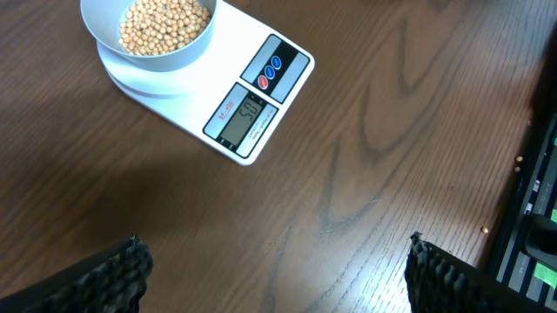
Along the approach vector, what's the offset from the TCP to the scale at pixel (224,98)?
22.7 cm

Which side of the fingers is the scale at pixel (224,98) on, and how far over?
left by 5.9 cm

